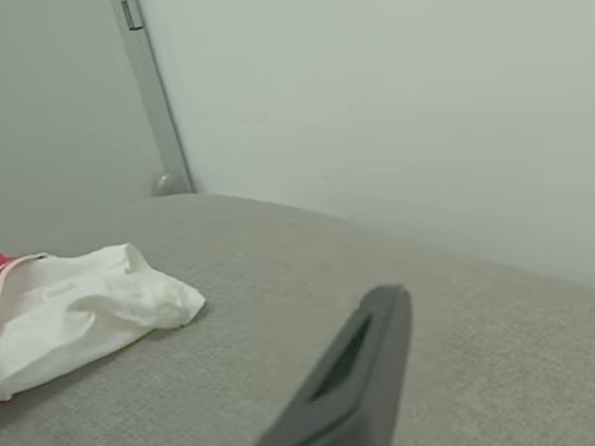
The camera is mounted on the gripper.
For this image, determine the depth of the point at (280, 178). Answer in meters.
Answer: Around 0.915 meters.
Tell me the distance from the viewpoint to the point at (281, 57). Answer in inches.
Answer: Looks like 32.5 inches.
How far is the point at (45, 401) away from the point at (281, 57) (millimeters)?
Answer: Looks like 514 millimeters.
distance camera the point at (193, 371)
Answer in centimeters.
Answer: The point at (193, 371) sits about 39.9 centimeters away.
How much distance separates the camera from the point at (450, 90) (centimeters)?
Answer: I'd say 65.6 centimeters.
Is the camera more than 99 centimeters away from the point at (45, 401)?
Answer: No
